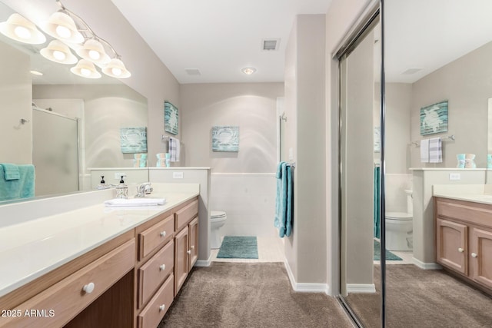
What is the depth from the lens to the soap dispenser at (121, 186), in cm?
188.0
